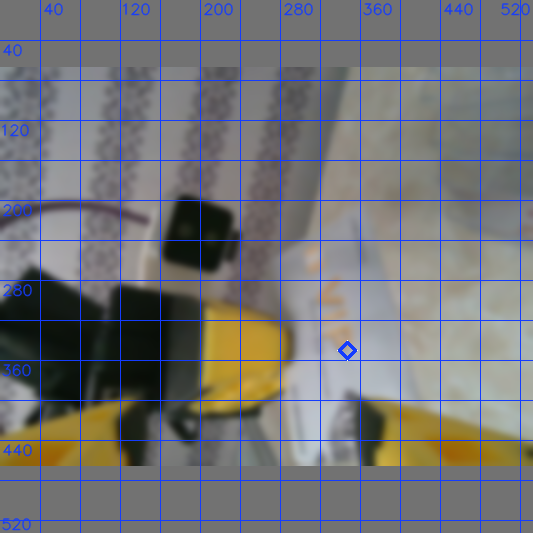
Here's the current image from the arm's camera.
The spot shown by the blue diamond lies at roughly 130 mm from the camera.
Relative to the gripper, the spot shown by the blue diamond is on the right.
